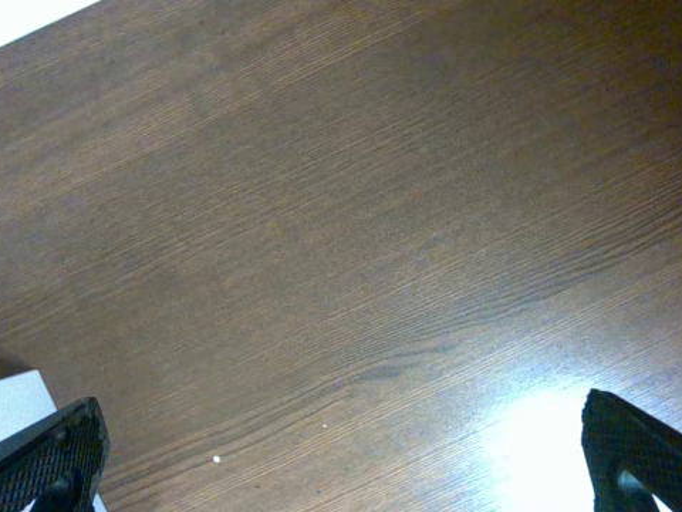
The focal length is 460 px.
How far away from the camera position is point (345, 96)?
416 mm

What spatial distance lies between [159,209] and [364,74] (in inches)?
8.67

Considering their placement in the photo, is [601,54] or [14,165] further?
[601,54]

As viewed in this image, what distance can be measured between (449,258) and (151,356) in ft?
0.904

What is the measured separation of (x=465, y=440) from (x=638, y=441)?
1.164 ft

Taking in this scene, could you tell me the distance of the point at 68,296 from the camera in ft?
1.302

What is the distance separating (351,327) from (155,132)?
247 millimetres

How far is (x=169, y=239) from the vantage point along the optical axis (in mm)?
403

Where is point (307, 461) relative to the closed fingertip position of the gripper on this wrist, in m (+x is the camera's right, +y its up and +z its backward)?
(-0.026, -0.143, -0.302)

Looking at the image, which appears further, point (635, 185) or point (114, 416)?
point (635, 185)

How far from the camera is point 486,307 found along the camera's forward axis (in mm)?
410

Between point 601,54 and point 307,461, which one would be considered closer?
point 307,461

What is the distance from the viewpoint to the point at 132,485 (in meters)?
0.390

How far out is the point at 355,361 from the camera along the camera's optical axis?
15.87 inches

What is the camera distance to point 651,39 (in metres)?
0.430

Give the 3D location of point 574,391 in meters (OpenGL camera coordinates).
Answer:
(0.204, -0.119, -0.408)

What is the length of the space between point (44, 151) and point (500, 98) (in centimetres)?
41.4

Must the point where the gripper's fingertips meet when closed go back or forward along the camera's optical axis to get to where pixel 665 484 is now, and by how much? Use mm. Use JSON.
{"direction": "back", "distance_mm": 24}

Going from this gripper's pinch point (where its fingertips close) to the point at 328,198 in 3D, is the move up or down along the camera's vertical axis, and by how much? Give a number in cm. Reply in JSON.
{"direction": "up", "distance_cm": 8.6}

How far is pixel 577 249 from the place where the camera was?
416mm

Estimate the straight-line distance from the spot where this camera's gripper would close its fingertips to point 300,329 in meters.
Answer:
0.311

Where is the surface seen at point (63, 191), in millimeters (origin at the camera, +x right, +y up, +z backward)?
(-248, 58, -402)

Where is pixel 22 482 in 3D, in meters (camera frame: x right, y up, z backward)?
(-0.048, -0.034, -0.068)

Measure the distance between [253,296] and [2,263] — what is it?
22.6 centimetres

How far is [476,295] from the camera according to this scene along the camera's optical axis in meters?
0.410
